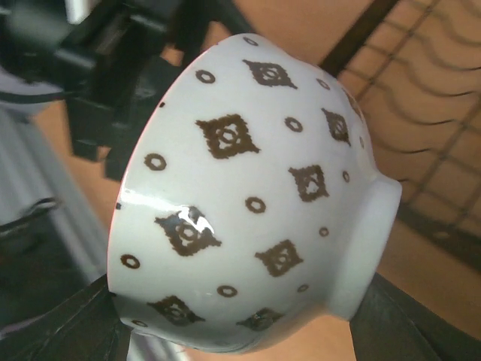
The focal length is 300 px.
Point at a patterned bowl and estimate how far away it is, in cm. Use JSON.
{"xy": [248, 188], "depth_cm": 6.4}
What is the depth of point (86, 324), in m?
0.063
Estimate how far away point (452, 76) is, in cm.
30.0
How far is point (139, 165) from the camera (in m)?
0.064
